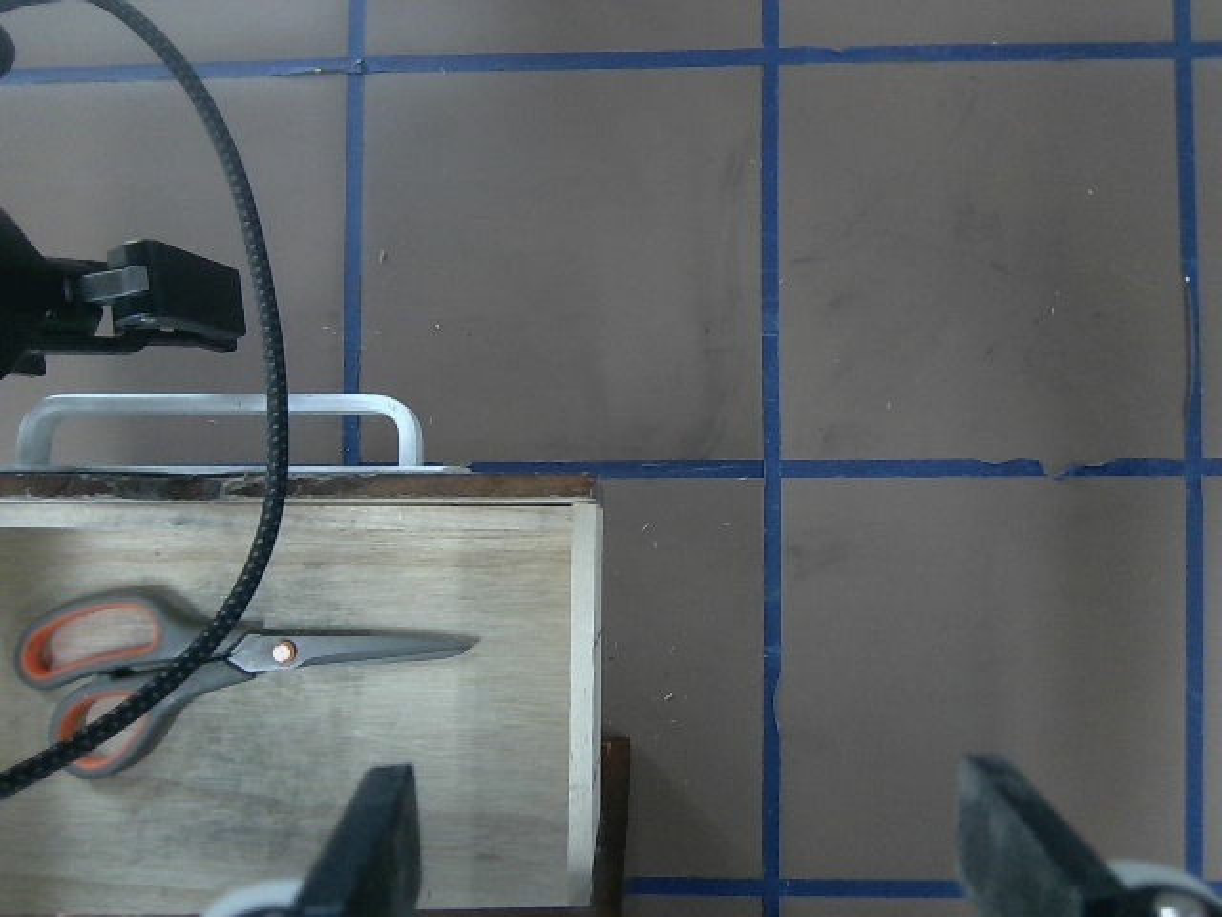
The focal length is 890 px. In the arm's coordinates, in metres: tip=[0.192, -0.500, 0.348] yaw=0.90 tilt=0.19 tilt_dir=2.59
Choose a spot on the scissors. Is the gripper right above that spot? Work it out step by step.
Scissors: pixel (121, 639)
Spot straight below the gripper: (658, 611)
Gap right in the image ≈ -0.238 m
Gap up in the image ≈ 0.004 m
Image right, in the arm's axes = (cos(yaw), sin(yaw)) = (cos(0.90), sin(0.90)) = (0.622, 0.783)
Image up, in the arm's axes = (-sin(yaw), cos(yaw)) = (-0.783, 0.622)
Move = gap right × image right + gap up × image up = -0.238 × (0.622, 0.783) + 0.004 × (-0.783, 0.622) = (-0.151, -0.184) m
Target = tip + move = (0.192, -0.500) + (-0.151, -0.184) = (0.041, -0.684) m
Length of the move = √((-0.151)² + (-0.184)²) = 0.238 m
Lined up (within 0.02 m)? 0.238 ≥ 0.02, so no
